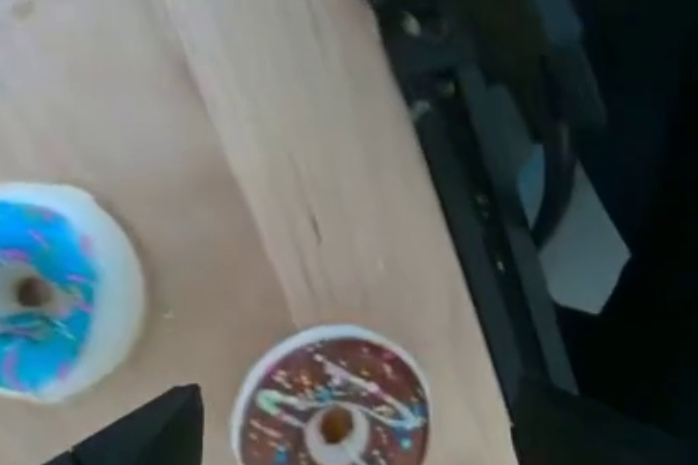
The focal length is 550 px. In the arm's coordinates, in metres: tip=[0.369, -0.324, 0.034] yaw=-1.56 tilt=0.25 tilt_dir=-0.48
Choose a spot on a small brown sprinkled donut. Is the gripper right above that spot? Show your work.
Small brown sprinkled donut: at (332, 431)
Going straight down, the gripper lands at: (340, 375)
Gap right in the image ≈ -0.002 m
Gap up in the image ≈ -0.013 m
Image right, in the arm's axes = (cos(yaw), sin(yaw)) = (cos(-1.56), sin(-1.56)) = (0.011, -1.000)
Image up, in the arm's axes = (-sin(yaw), cos(yaw)) = (1.000, 0.011)
Move = gap right · image right + gap up · image up = -0.002 · (0.011, -1.000) + (-0.013) · (1.000, 0.011) = (-0.013, 0.002) m
Target = tip + move = (0.369, -0.324) + (-0.013, 0.002) = (0.356, -0.322) m
Length of the move = √((-0.013)² + 0.002²) = 0.013 m
Lined up (within 0.02 m)? 0.013 < 0.02, so yes
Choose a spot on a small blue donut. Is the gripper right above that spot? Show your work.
Small blue donut: at (11, 293)
Going straight down, the gripper lands at: (340, 375)
Gap right in the image ≈ -0.074 m
Gap up in the image ≈ 0.019 m
Image right, in the arm's axes = (cos(yaw), sin(yaw)) = (cos(-1.56), sin(-1.56)) = (0.011, -1.000)
Image up, in the arm's axes = (-sin(yaw), cos(yaw)) = (1.000, 0.011)
Move = gap right · image right + gap up · image up = -0.074 · (0.011, -1.000) + 0.019 · (1.000, 0.011) = (0.018, 0.074) m
Target = tip + move = (0.369, -0.324) + (0.018, 0.074) = (0.387, -0.250) m
Length of the move = √(0.018² + 0.074²) = 0.076 m
Lined up (within 0.02 m)? 0.076 ≥ 0.02, so no
